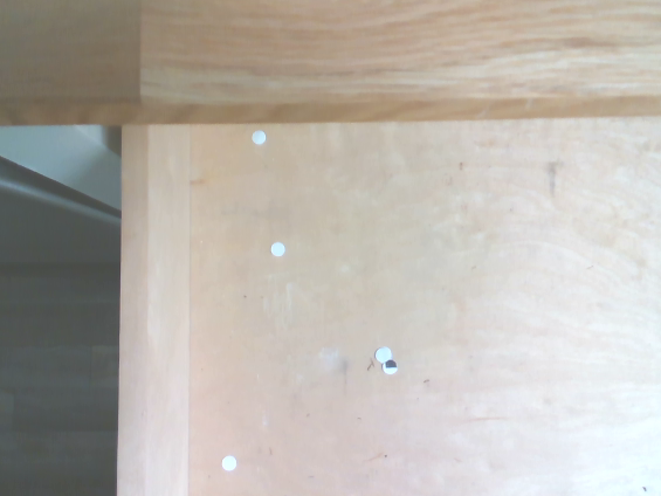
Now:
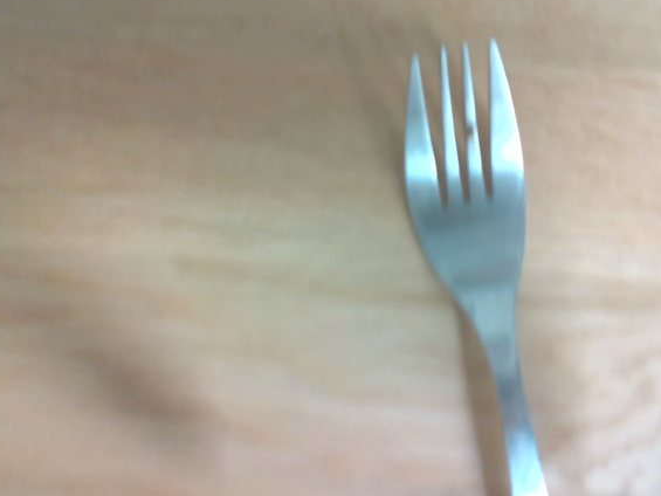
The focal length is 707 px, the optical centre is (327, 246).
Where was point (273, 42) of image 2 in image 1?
out of view
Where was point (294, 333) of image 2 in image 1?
out of view
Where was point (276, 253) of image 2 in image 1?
out of view
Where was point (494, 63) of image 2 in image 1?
out of view
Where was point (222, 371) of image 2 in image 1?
out of view
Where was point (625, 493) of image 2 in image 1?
out of view
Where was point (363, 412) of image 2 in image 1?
out of view
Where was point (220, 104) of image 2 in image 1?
out of view
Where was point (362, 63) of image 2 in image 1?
out of view
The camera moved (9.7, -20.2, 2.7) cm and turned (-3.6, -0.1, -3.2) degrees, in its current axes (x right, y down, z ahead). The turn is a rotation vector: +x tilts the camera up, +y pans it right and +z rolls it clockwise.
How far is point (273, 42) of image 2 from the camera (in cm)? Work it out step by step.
Match in image 1: out of view, so can't triangulate
Estimated depth ≈ 18.8 cm
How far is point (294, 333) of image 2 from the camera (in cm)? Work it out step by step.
Match in image 1: out of view, so can't triangulate
Estimated depth ≈ 18.8 cm
